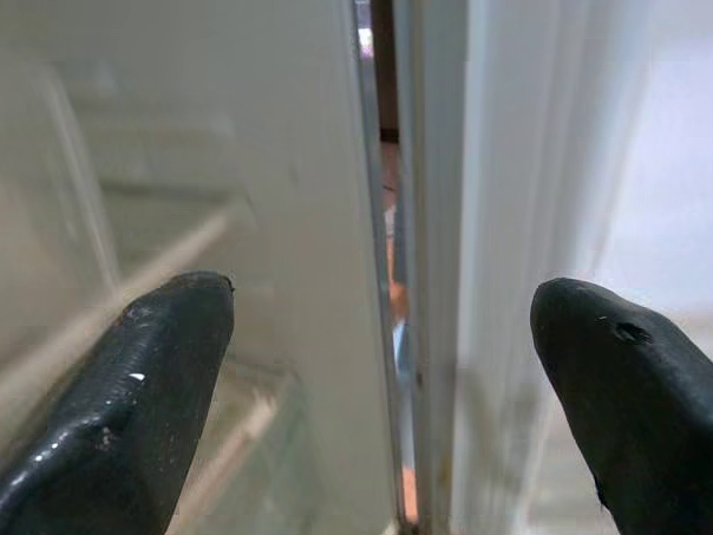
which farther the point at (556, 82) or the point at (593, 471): the point at (556, 82)
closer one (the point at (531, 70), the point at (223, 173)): the point at (531, 70)
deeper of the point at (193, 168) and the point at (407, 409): the point at (407, 409)
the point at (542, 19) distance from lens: 205 millimeters
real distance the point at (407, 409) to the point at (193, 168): 263 millimeters
